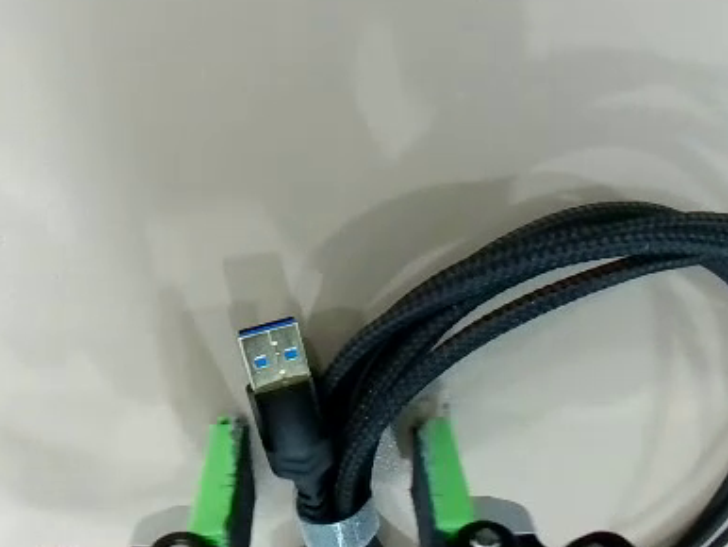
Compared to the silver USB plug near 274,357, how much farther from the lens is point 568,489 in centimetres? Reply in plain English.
by 4.0 centimetres
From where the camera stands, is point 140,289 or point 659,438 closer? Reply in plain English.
Point 140,289.
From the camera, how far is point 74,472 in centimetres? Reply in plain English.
Roughly 14.5 centimetres from the viewpoint.
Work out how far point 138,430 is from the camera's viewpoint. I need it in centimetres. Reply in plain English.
14.3 centimetres or so.
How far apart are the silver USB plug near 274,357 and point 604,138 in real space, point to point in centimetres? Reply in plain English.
Around 7.9 centimetres, point to point.
